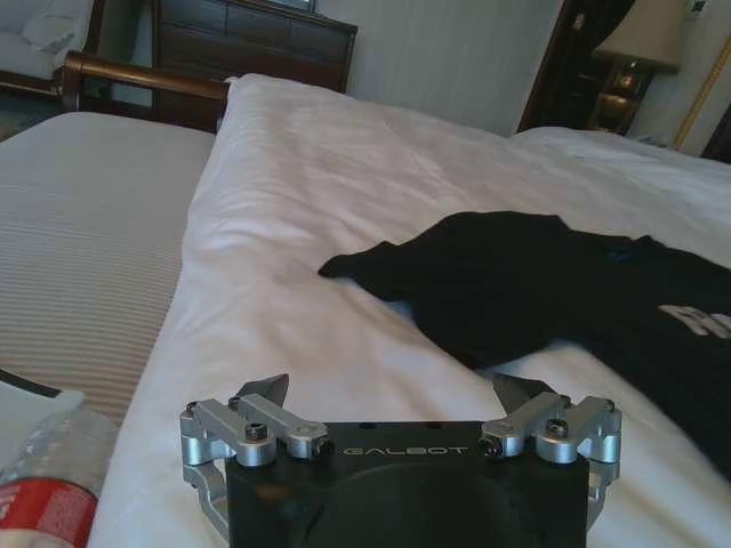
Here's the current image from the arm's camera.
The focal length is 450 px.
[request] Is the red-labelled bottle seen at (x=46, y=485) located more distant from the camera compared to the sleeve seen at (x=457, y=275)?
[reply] No.
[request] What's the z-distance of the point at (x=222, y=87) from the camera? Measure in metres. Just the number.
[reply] 1.430
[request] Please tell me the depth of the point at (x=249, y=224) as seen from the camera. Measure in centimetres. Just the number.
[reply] 42.9
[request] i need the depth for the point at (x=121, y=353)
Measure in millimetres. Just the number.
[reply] 483
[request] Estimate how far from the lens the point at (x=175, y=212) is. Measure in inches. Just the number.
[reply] 32.5
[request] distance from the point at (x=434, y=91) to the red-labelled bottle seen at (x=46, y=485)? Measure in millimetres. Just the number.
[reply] 3625
